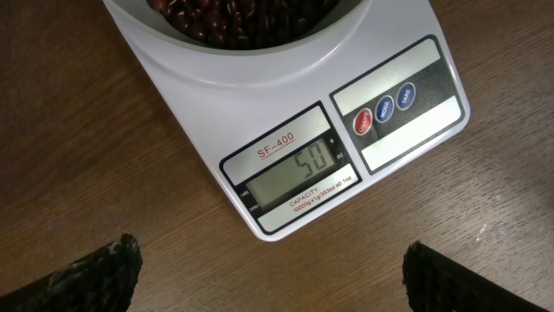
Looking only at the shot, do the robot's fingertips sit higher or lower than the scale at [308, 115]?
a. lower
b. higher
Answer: a
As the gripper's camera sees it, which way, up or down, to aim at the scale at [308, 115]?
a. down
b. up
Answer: b
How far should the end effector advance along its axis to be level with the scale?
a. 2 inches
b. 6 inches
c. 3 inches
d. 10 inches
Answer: c
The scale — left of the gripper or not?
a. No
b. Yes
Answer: a
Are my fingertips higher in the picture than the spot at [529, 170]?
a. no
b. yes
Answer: a
